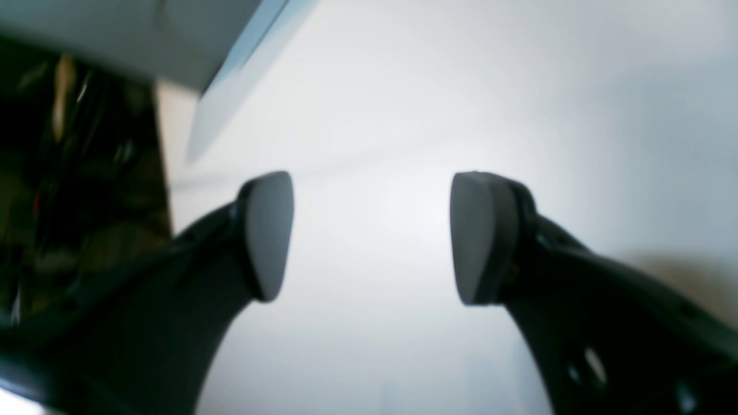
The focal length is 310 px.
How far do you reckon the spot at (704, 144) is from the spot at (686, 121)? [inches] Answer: 0.6 inches
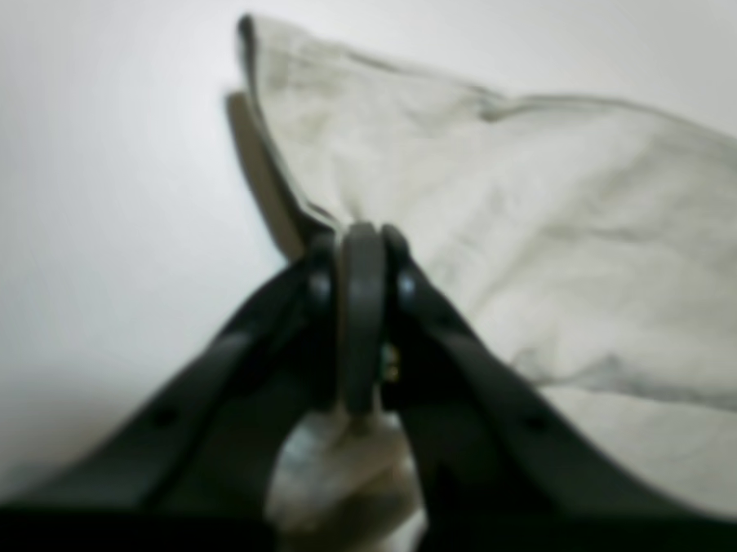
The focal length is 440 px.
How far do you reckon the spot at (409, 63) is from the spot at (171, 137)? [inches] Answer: 2.7 inches
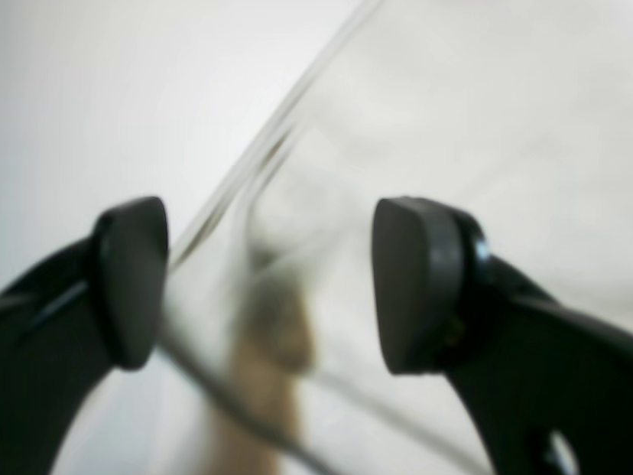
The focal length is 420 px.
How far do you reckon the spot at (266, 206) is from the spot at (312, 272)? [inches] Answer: 1.2 inches
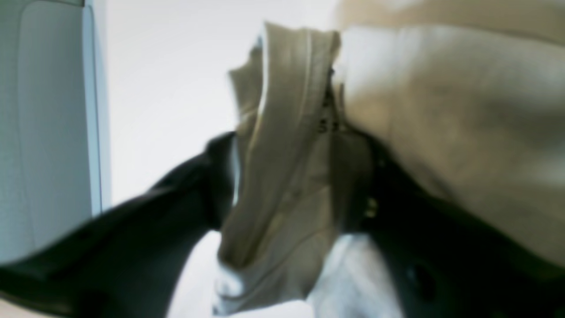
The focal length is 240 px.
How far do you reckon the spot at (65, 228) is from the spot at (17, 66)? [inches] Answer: 13.5 inches
